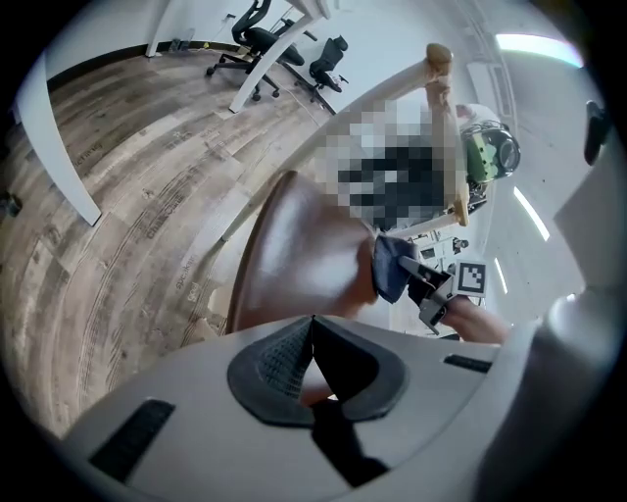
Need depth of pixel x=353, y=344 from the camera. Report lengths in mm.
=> Pixel x=353, y=344 sits about 67 millimetres away.
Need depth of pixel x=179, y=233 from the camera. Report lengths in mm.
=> Pixel x=179, y=233 sits about 388 millimetres away.
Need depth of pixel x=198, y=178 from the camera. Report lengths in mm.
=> Pixel x=198, y=178 sits about 464 millimetres away.
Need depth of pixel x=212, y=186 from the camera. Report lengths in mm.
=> Pixel x=212, y=186 sits about 501 millimetres away.
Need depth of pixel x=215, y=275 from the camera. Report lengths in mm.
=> Pixel x=215, y=275 sits about 444 millimetres away.
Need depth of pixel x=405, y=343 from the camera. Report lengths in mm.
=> Pixel x=405, y=343 sits about 61 millimetres away.
